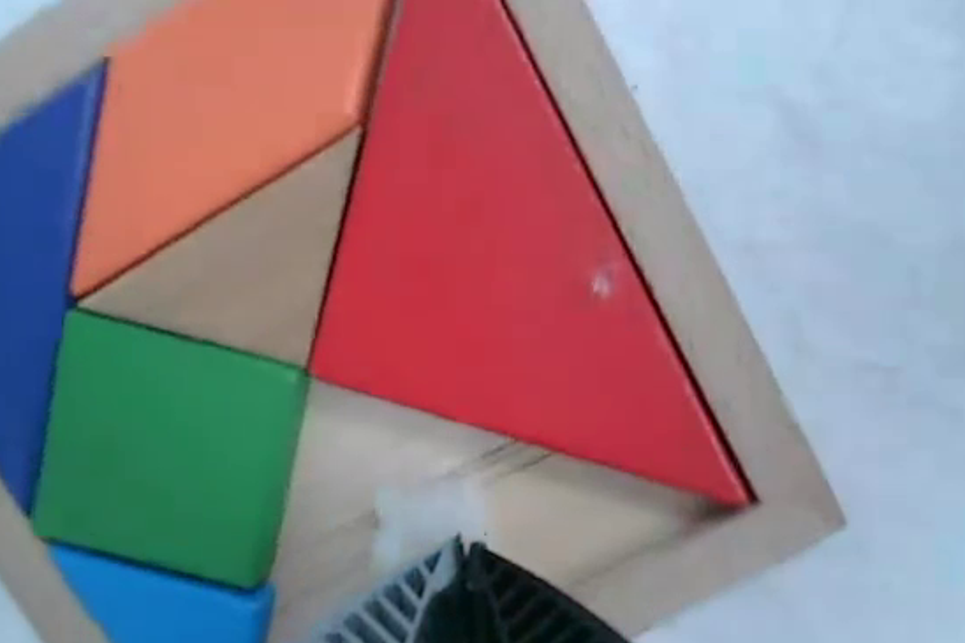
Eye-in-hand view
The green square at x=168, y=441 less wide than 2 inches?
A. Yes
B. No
A. Yes
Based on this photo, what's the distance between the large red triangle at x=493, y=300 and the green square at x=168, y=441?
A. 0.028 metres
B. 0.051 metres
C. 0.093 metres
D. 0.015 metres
B. 0.051 metres
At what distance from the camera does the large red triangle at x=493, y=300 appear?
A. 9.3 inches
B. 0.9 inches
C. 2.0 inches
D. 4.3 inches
D. 4.3 inches
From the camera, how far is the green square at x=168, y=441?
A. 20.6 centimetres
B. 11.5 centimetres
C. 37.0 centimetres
B. 11.5 centimetres
